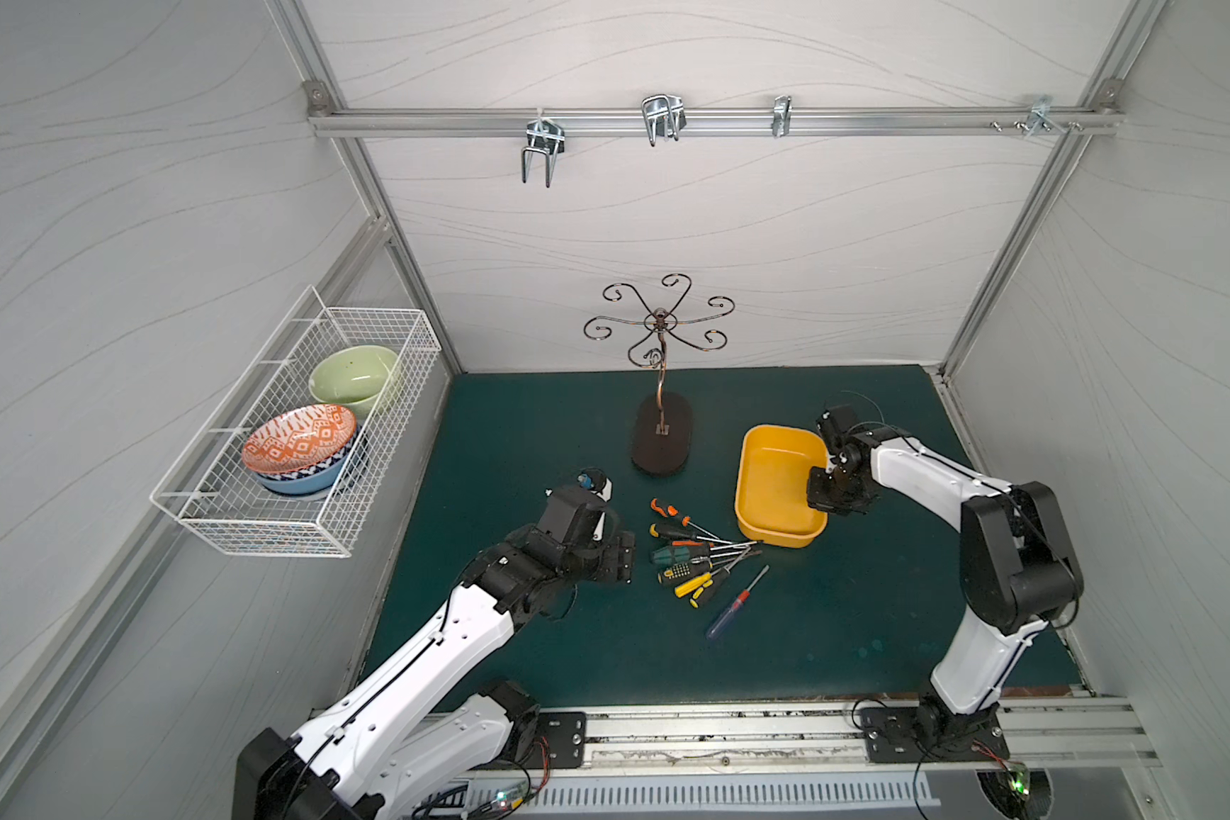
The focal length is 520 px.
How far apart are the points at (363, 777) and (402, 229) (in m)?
0.90
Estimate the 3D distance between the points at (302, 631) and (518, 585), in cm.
47.6
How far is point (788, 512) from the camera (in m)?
0.99
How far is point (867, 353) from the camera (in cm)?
123.9
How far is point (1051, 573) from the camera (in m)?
0.50
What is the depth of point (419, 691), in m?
0.44
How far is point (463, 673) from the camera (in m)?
0.50
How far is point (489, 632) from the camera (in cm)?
49.7
